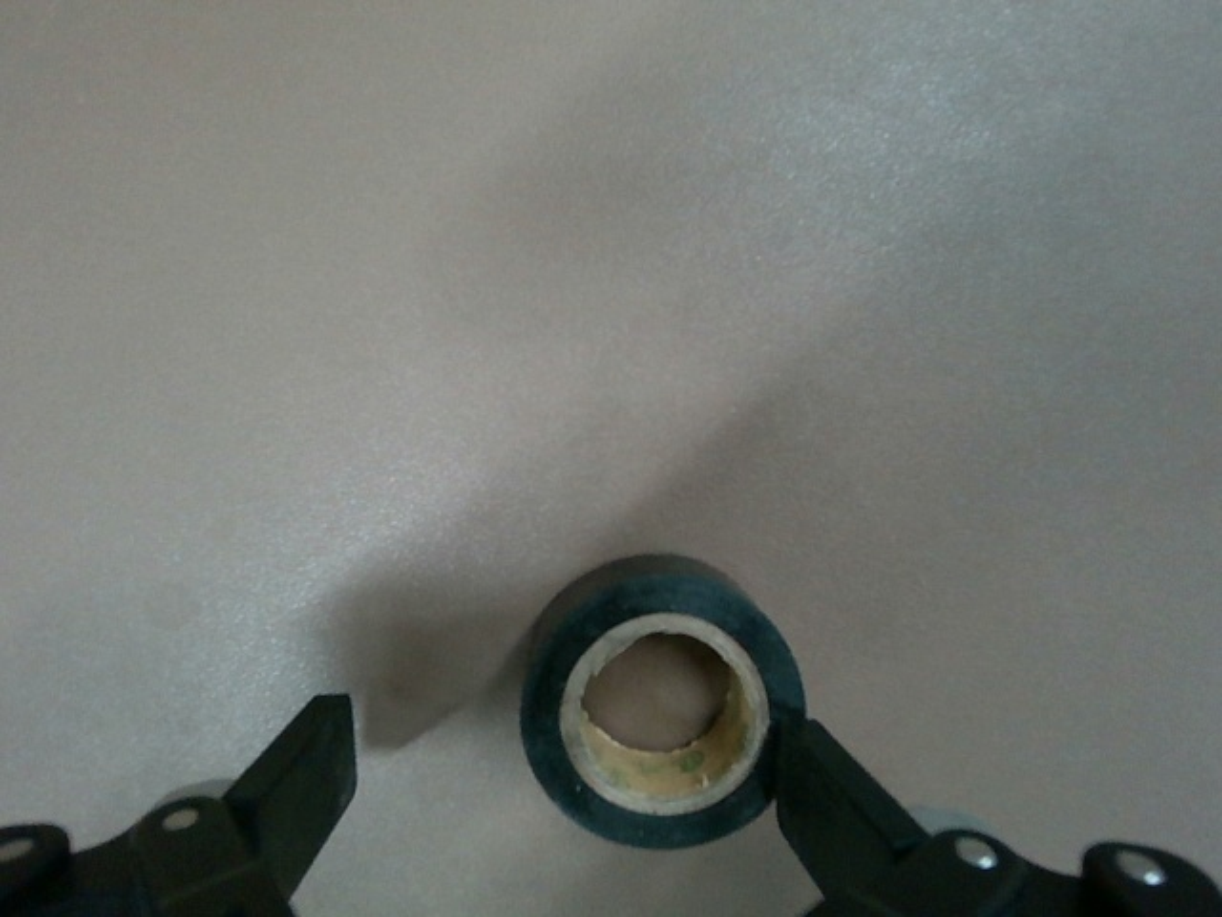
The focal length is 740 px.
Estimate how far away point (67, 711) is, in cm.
15.2
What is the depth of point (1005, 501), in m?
0.145
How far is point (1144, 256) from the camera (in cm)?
14.0
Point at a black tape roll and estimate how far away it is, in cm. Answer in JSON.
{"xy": [680, 797], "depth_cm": 13.5}
